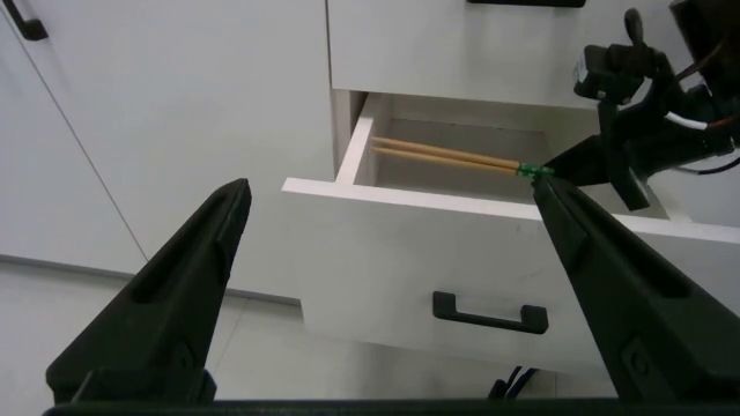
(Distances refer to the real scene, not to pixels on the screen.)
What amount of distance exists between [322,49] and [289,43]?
3.5 cm

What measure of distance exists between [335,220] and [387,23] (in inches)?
8.36

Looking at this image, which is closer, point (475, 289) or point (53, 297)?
point (475, 289)

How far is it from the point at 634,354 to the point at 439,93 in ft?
1.208

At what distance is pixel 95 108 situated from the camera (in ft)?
1.634

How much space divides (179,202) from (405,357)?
484 mm

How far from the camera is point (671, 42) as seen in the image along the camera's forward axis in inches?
13.90

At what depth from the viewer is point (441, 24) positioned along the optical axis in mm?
370

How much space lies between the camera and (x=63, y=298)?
83.1 cm

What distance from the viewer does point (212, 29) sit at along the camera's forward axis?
0.407 metres

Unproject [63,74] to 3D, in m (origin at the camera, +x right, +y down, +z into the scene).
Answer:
(-0.379, -0.173, 0.474)

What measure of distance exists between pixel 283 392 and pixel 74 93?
560 mm

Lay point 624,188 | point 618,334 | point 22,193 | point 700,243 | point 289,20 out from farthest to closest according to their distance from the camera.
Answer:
point 22,193 → point 289,20 → point 624,188 → point 700,243 → point 618,334

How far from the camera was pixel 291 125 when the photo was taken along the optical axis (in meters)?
0.466

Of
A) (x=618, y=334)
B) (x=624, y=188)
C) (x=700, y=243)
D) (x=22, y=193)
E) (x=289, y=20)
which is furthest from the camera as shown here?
(x=22, y=193)

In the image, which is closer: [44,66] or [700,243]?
[700,243]

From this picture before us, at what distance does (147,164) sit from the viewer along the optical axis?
54.5 cm

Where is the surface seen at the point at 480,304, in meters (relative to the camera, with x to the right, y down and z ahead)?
(0.103, 0.084, 0.350)

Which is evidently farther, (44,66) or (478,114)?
(478,114)

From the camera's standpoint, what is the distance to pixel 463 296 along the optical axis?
1.134 feet

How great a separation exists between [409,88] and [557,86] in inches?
6.00

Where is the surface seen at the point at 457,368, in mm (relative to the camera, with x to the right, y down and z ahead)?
(167, 290, 712)

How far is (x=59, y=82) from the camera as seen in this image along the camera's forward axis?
0.482 metres
